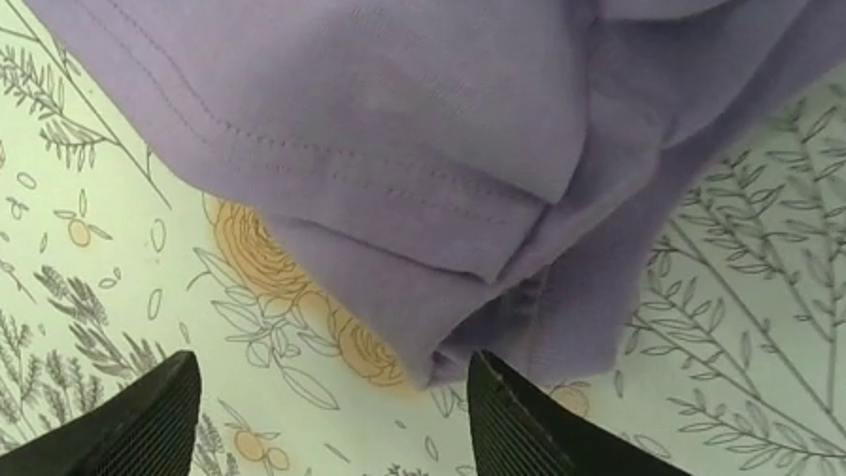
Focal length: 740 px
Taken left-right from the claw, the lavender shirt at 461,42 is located 0.9 inches right.
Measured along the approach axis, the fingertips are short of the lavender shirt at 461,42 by 1.2 inches.
